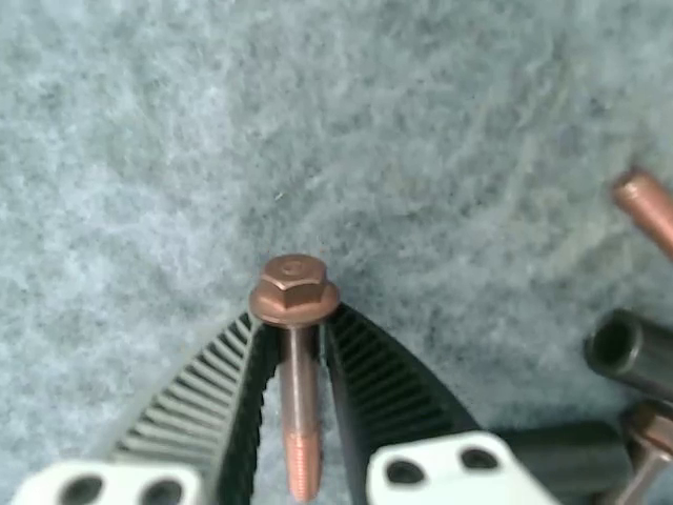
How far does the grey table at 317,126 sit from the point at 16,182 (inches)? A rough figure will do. 3
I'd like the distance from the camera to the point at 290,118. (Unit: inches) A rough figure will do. 4
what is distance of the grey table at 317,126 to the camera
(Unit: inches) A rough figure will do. 4
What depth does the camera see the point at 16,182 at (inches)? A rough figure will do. 5
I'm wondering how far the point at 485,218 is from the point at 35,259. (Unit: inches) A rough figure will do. 5
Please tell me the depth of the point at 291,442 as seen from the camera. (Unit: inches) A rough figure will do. 5
